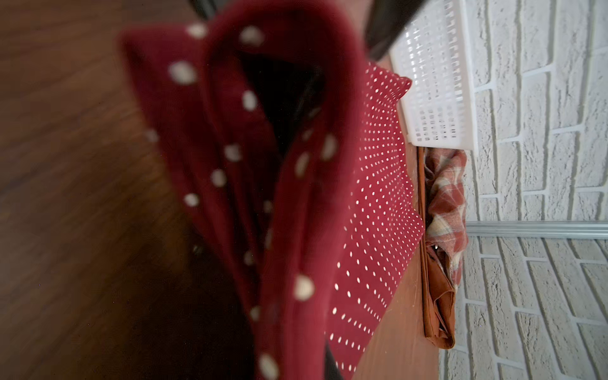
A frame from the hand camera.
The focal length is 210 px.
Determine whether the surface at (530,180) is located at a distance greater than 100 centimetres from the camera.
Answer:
Nope
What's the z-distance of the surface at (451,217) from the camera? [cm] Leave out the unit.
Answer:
43.8
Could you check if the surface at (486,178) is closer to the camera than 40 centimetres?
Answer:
Nope
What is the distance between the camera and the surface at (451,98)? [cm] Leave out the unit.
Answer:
34.8
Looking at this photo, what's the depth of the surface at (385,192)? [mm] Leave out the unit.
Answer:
250
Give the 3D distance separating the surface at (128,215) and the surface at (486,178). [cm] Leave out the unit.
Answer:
83.8
